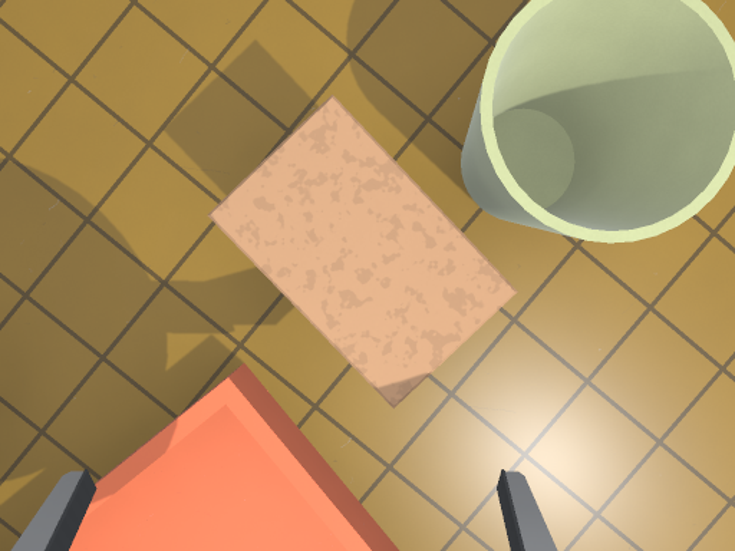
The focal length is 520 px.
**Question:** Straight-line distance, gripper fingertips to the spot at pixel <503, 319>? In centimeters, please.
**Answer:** 12.3 cm.

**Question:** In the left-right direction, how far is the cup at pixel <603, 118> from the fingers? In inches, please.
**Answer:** Right by 3.9 in.

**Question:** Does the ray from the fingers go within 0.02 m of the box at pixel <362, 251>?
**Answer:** No.

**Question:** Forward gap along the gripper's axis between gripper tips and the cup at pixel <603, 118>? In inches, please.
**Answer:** 4.4 in.

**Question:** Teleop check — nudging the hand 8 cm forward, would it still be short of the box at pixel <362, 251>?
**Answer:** No.

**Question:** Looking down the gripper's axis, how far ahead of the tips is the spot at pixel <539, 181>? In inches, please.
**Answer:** 4.7 in.

